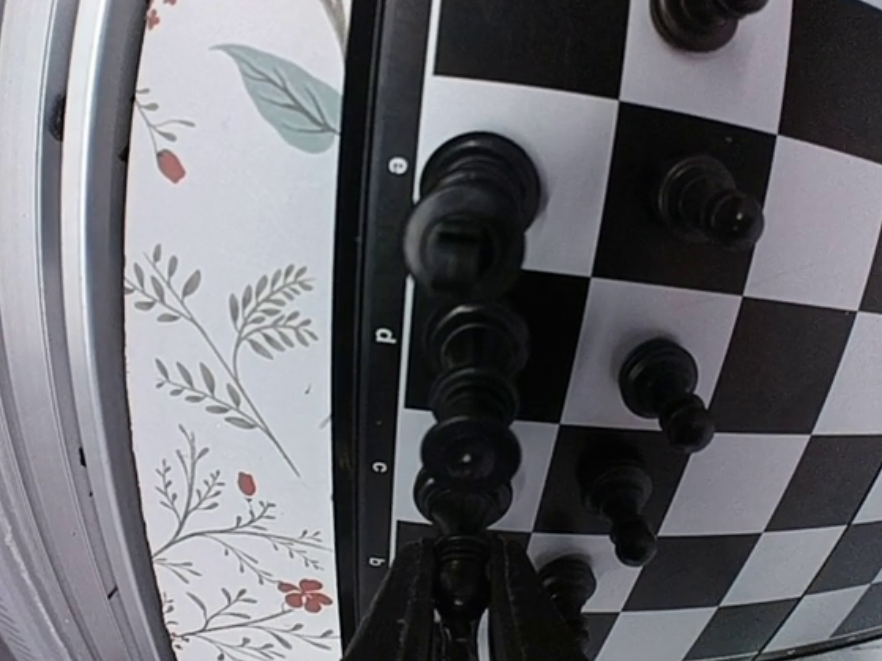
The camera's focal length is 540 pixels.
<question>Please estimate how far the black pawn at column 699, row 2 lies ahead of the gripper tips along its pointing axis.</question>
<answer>Close to 1.7 cm.</answer>
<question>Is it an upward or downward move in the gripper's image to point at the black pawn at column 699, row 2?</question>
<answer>That's a move up.</answer>
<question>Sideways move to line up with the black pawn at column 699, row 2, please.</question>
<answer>From here, 3.6 cm right.</answer>
